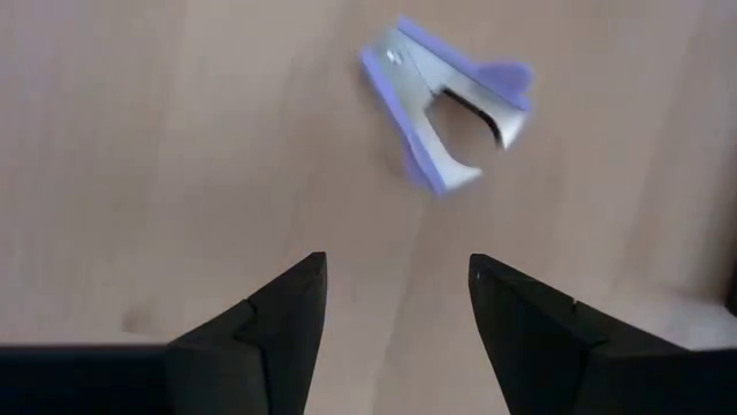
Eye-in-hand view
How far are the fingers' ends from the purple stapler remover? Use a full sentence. The purple stapler remover is located 63 mm from the end effector's fingertips.
